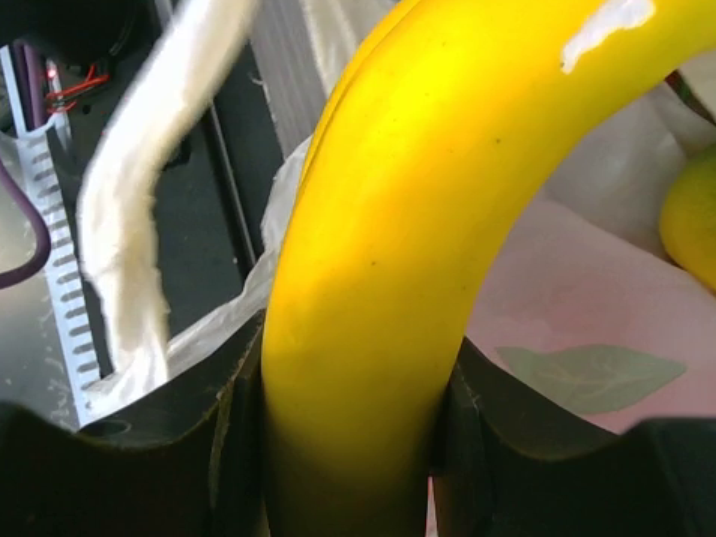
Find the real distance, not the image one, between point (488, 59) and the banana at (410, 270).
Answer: Just about 33 millimetres.
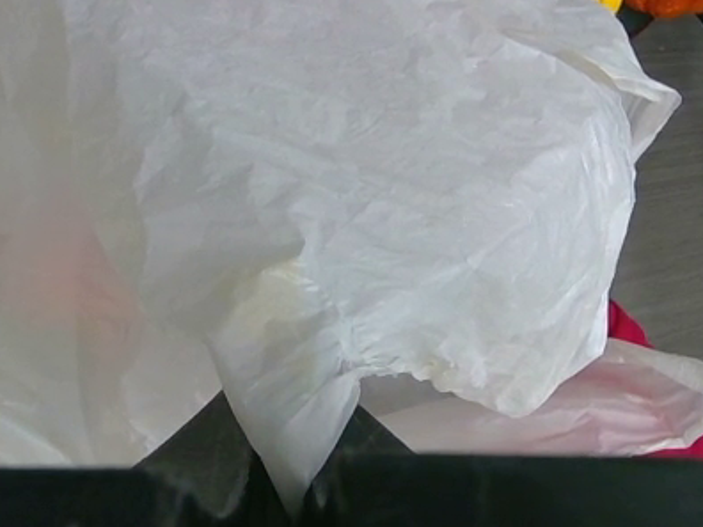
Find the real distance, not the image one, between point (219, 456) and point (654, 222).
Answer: Just about 449 millimetres.
